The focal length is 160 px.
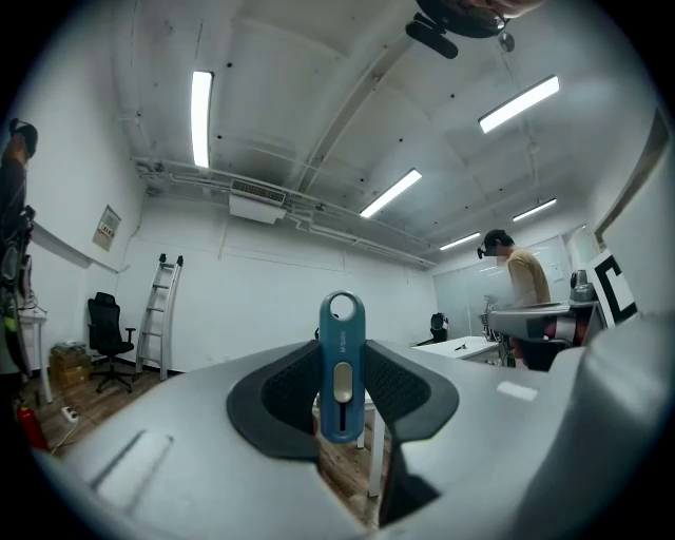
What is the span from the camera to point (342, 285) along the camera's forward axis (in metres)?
2.471

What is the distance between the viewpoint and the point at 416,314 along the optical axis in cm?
332.2

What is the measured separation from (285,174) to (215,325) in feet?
6.529

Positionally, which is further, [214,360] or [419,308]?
[419,308]

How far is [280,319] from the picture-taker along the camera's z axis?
1836 mm

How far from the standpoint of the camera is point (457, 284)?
3574 mm

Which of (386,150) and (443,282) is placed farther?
(443,282)

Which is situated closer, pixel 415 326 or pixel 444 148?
pixel 444 148

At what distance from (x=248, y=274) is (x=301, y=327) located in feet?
3.046

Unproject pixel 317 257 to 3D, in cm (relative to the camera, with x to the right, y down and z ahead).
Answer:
(-32.9, -18.6, 236.9)

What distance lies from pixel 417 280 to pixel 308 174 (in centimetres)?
330.4

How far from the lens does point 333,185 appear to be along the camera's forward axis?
208.7 cm

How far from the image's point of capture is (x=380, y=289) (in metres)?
2.903

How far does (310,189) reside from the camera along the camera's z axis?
213.7 cm

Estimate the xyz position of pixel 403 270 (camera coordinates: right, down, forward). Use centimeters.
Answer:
(144.3, 0.7, 348.7)

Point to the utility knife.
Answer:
(343, 363)

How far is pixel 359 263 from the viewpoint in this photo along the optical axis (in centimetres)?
279.3

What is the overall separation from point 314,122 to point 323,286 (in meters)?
2.009
